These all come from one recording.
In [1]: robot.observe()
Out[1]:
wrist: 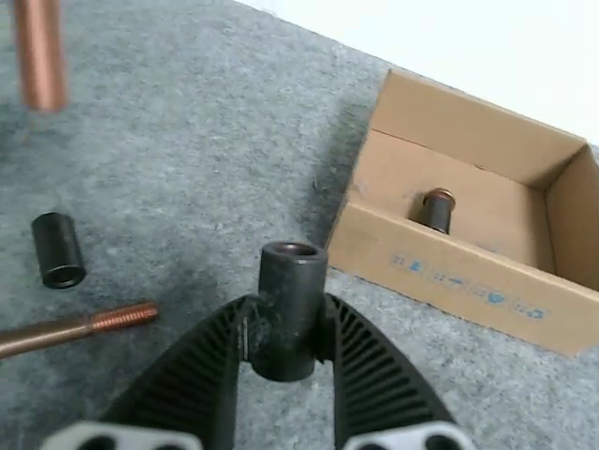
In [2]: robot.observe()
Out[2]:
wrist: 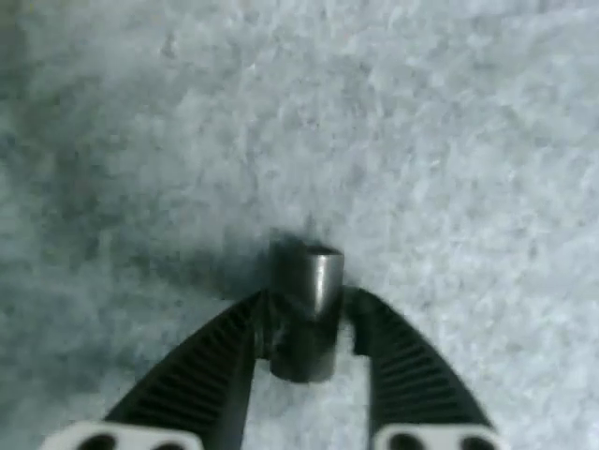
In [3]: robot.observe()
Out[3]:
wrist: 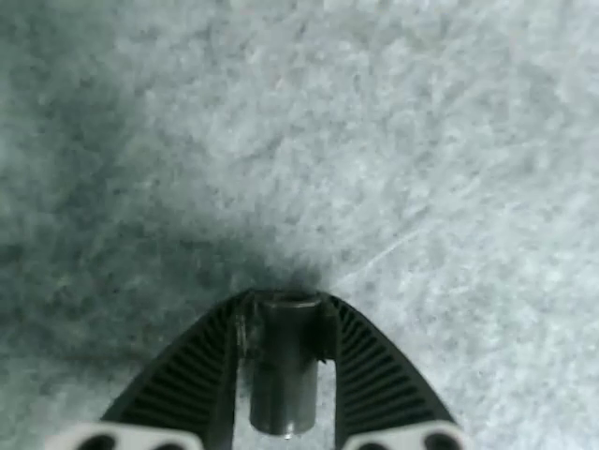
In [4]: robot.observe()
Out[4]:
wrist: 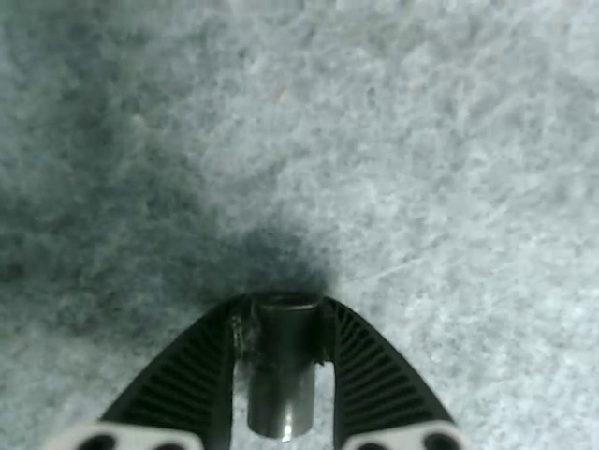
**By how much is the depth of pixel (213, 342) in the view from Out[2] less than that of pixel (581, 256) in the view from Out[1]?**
15.7 cm

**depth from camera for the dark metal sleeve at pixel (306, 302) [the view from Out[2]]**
approximately 10.7 cm

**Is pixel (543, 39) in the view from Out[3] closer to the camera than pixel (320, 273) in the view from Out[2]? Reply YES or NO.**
NO

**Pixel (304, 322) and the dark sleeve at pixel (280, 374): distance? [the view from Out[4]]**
approximately 1.4 cm

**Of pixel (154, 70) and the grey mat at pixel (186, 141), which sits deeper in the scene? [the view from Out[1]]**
pixel (154, 70)

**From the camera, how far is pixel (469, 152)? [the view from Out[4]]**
approximately 10.8 cm

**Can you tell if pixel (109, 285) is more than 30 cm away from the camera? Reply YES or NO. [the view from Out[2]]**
NO

